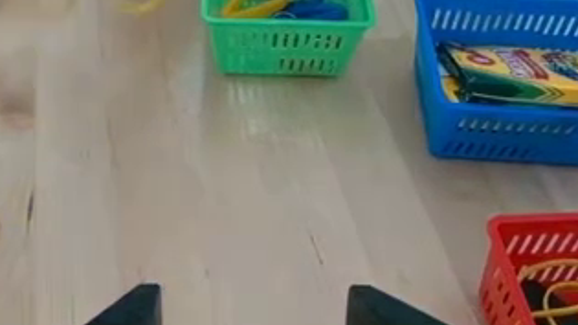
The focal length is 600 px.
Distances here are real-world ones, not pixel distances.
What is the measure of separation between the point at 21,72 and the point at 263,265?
0.233 m

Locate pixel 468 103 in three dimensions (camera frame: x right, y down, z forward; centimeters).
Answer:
(10.2, -3.3, 36.7)

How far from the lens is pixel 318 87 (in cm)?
44.1

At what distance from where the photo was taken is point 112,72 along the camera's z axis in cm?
42.8

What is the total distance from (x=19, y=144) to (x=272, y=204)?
0.562ft

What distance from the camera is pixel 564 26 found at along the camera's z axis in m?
0.449

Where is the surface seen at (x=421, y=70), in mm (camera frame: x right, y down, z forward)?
(88, -62, 430)

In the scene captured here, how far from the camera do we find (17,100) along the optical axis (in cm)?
40.0

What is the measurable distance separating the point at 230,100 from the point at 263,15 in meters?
0.085

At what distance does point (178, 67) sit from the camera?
439 millimetres

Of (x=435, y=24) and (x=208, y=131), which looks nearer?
(x=208, y=131)

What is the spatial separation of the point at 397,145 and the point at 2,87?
0.278m

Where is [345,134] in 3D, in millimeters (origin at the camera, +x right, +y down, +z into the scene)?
(36, -18, 412)

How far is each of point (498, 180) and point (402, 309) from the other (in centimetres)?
32.8

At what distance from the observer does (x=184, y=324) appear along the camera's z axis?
30.9 centimetres

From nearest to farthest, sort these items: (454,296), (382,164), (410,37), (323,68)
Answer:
(454,296) → (382,164) → (323,68) → (410,37)

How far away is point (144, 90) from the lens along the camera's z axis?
419 mm

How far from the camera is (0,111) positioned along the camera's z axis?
0.392 meters

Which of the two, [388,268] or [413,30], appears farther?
[413,30]

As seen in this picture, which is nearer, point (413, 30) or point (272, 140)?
point (272, 140)

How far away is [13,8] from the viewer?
464 millimetres

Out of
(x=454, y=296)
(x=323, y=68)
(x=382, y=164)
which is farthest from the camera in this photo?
(x=323, y=68)

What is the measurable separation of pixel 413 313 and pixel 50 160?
327 millimetres
